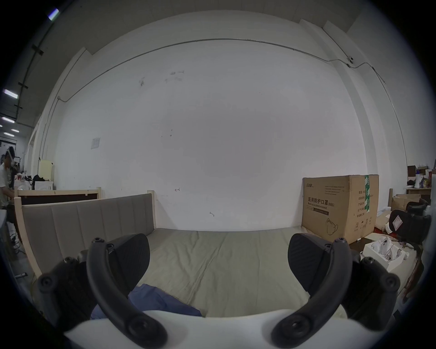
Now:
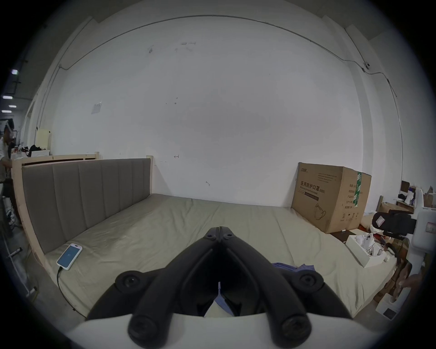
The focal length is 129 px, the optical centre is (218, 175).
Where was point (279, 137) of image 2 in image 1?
[279, 156]
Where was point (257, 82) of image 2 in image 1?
[249, 103]
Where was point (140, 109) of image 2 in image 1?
[137, 144]
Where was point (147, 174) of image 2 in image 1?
[149, 209]
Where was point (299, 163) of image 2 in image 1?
[303, 179]
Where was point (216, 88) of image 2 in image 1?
[208, 115]
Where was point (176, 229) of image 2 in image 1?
[181, 267]
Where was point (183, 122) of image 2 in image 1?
[180, 154]
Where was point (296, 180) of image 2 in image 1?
[303, 197]
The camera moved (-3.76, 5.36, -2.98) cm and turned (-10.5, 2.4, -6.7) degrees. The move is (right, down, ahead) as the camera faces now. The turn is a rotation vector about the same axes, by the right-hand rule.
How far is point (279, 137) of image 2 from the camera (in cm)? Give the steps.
Match in image 1: (279, 156)
Lens distortion: too large to triangulate
Depth by eye ≈ 117.8 cm
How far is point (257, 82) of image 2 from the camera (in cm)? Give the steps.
Match in image 1: (249, 103)
Lens distortion: too large to triangulate
Depth by eye ≈ 110.2 cm
